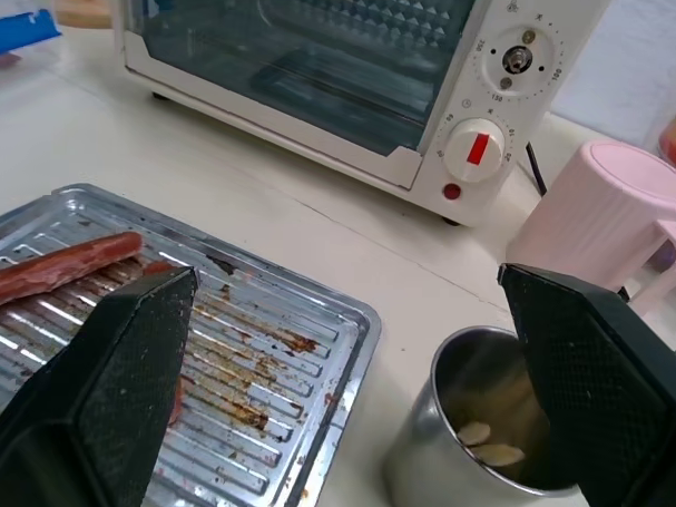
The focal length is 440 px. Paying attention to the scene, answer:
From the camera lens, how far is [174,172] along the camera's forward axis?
0.351m

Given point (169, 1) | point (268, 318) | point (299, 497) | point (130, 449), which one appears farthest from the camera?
point (169, 1)

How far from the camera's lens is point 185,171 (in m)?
0.356

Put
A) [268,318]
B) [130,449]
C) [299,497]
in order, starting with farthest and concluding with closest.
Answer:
[268,318] → [299,497] → [130,449]

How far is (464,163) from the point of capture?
31.0 cm

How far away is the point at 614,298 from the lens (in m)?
0.073

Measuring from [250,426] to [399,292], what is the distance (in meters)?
0.138

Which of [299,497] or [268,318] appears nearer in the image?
[299,497]

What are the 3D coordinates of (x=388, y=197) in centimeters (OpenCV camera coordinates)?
(4.4, -4.9, 38.7)

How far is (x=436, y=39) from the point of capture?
28.7 centimetres

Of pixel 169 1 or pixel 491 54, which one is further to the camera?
pixel 169 1

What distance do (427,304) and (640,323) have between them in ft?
0.774

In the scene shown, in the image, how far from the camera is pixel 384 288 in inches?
12.01

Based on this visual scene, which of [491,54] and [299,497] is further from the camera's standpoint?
[491,54]

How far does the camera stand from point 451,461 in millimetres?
157

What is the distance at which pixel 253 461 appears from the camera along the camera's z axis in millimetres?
201

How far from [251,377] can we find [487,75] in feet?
0.766

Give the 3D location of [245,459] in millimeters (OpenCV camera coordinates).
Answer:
(-42, 95, 201)

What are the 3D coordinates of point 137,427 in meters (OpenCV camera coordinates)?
(-0.032, 0.028, 0.069)

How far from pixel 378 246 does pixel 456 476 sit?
19.9 cm

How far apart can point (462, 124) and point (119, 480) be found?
29.2 centimetres

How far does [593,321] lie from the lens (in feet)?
0.230

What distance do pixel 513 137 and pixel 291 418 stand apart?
0.231 metres
